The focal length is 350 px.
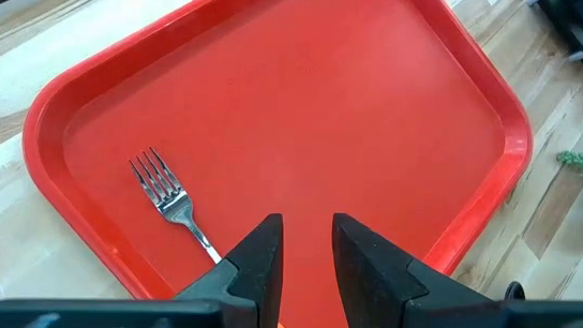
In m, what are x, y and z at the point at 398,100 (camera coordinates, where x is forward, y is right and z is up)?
(0.392, 0.119, 0.071)

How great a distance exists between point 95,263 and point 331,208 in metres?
0.206

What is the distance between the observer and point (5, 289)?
9.18 inches

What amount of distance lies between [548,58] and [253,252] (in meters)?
0.596

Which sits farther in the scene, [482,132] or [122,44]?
[482,132]

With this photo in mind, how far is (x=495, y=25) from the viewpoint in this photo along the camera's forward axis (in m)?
0.481

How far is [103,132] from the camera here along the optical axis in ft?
0.902

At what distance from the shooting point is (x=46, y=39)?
275 mm

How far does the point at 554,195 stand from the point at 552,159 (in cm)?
4.9

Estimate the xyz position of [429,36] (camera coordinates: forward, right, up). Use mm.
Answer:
(429, 167, 155)

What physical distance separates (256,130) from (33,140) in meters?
0.174

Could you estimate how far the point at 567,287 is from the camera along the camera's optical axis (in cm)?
42.9

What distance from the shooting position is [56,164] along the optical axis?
249mm

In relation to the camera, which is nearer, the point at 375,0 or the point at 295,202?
the point at 295,202

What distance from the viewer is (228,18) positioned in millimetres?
335

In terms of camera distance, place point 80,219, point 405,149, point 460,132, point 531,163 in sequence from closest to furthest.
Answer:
point 80,219 < point 405,149 < point 460,132 < point 531,163

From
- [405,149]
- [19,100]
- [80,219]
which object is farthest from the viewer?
[405,149]

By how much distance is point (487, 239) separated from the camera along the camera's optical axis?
0.399 metres

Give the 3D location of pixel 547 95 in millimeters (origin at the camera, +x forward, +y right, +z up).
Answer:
(490, 354, 94)

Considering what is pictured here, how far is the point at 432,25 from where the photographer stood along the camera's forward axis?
432 millimetres

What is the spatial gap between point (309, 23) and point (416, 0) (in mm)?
154

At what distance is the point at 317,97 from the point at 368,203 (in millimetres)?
119

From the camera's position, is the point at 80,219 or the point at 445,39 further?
the point at 445,39
